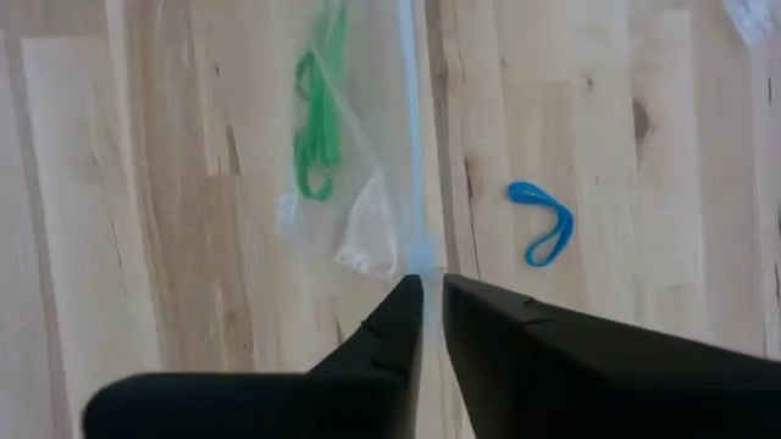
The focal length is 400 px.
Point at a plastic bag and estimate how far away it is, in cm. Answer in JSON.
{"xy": [350, 206], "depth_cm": 23.2}
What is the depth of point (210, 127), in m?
0.22
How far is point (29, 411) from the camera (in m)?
0.21
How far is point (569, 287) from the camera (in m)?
0.25
